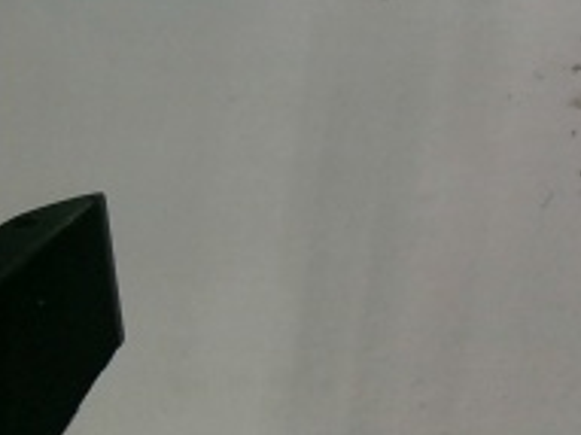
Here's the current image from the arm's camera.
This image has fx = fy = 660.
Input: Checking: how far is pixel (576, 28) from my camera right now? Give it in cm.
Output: Roughly 19.1 cm.
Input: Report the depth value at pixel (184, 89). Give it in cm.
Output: Roughly 20.4 cm.
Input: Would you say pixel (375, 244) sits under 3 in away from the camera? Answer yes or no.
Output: No.
